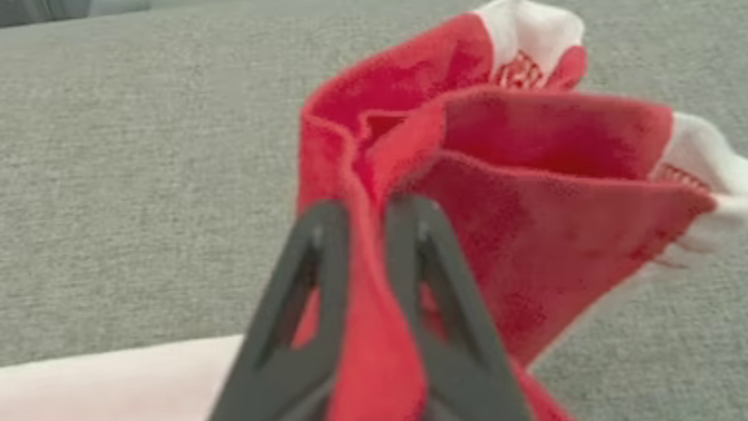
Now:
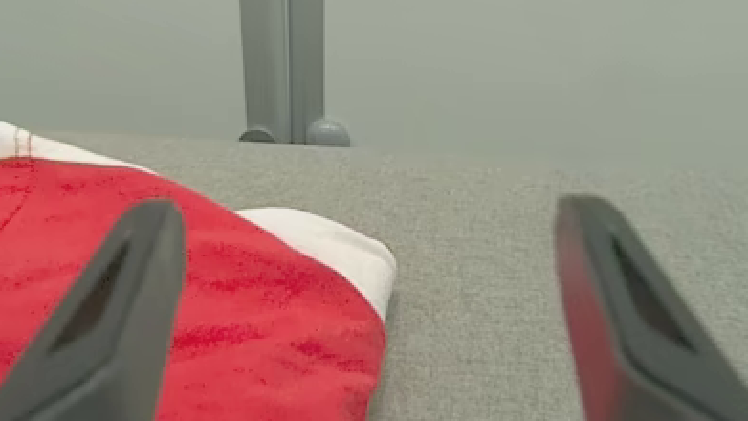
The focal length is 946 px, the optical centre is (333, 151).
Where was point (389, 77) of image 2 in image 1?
out of view
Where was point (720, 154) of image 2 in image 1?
out of view
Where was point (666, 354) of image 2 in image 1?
on the gripper
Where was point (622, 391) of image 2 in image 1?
on the gripper
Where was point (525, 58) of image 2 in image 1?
out of view
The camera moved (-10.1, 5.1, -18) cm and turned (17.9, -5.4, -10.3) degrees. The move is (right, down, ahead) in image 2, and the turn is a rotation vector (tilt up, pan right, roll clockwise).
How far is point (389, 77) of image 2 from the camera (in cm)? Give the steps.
Match in image 1: out of view, so can't triangulate
Depth by eye ≈ 81.8 cm
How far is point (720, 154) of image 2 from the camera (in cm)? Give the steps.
Match in image 1: out of view, so can't triangulate
Depth by eye ≈ 80.3 cm
